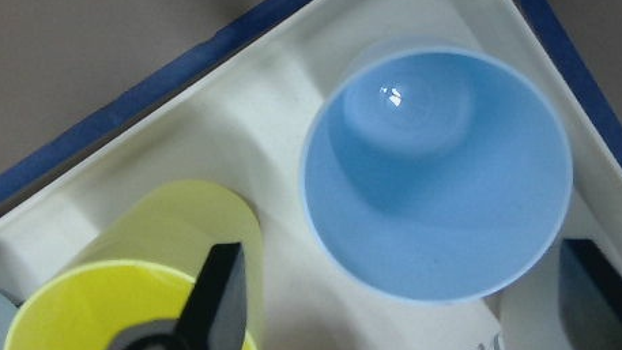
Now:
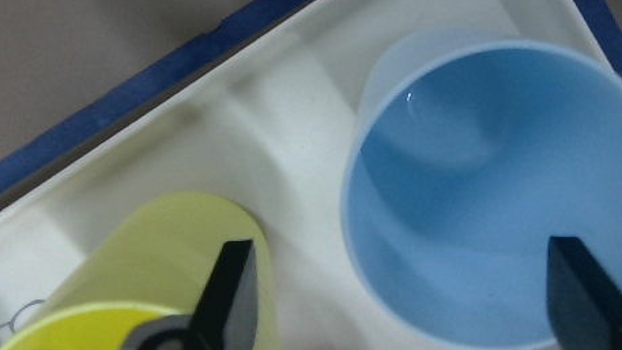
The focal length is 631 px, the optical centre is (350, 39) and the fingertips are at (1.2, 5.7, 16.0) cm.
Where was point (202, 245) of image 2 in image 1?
[199, 224]
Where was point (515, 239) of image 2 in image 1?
[462, 215]
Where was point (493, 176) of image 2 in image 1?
[447, 162]
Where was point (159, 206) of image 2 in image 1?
[165, 192]
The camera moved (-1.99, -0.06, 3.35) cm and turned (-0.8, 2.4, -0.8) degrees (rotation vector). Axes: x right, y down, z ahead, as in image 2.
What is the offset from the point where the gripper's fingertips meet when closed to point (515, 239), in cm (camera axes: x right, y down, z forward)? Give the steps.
Match in image 1: (462, 215)
Lens distortion: small
With the camera's turn undone = (462, 215) rotated by (0.8, -2.4, 0.8) degrees = (432, 206)
Disparity in x = 432 - 515 = -83 px
Pixels from centre = 432 - 350 = 82 px
Depth = (focal length · move right - pixels from centre · move ahead) / disparity = (631 · (-1.99) - 82 · 3.35) / (-83) = (-1255.69 - 274.7) / (-83) = -1530.39 / (-83) = 18.4 cm
Right of the camera = (x - centre x) · depth / focal length = (515 - 350) · 18.4 / 631 = 4.8 cm
Down from the camera = (y - centre y) · depth / focal length = (239 - 39) · 18.4 / 631 = 5.8 cm
From the fingertips = (right, down, depth) - fingertips = (4.8, 5.8, 18.4) - (1.2, 5.7, 16.0) = (3.6, 0.1, 2.4) cm
Between the fingers? no
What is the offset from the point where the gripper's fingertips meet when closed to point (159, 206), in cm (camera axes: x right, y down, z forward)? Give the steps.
Match in image 1: (165, 192)
Lens distortion: small
With the camera's turn undone = (165, 192) rotated by (0.8, -2.4, 0.8) degrees = (134, 182)
Disparity in x = 134 - 159 = -25 px
Pixels from centre = 134 - 350 = -216 px
Depth = (focal length · move right - pixels from centre · move ahead) / disparity = (631 · (-1.99) - (-216) · 3.35) / (-25) = (-1255.69 - (-723.6)) / (-25) = -532.09 / (-25) = 21.3 cm
Right of the camera = (x - centre x) · depth / focal length = (159 - 350) · 21.3 / 631 = -6.4 cm
Down from the camera = (y - centre y) · depth / focal length = (206 - 39) · 21.3 / 631 = 5.6 cm
From the fingertips = (right, down, depth) - fingertips = (-6.4, 5.6, 21.3) - (1.2, 5.7, 16.0) = (-7.6, -0.1, 5.3) cm
Between the fingers? no
